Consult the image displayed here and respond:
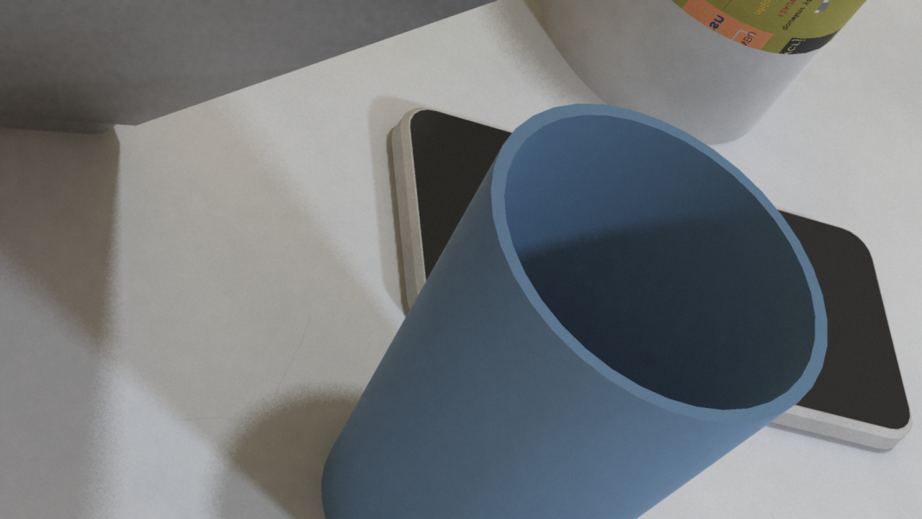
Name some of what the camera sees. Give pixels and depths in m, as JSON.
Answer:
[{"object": "cup", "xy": [628, 290], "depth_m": 0.546}]

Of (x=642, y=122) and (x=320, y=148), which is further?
(x=320, y=148)

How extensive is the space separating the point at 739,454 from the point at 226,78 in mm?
178

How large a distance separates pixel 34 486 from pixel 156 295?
0.213 ft

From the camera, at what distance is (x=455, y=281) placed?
49.4cm

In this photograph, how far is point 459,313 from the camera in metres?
0.491

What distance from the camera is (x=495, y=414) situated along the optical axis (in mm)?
490

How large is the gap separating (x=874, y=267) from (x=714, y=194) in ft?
0.563

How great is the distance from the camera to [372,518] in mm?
533

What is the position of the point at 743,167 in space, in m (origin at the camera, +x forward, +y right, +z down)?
(0.700, 0.080, -0.026)

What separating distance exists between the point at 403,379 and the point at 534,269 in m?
0.048

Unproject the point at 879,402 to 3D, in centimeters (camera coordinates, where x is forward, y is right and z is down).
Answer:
(65.3, 11.0, 3.8)

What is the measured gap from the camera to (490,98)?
66.4 centimetres

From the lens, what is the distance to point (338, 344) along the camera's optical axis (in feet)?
1.914

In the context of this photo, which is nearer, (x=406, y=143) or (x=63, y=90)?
(x=63, y=90)

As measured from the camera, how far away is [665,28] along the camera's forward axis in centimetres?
66.6

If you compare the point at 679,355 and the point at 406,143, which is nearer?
the point at 679,355

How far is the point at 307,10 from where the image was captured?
0.464 m
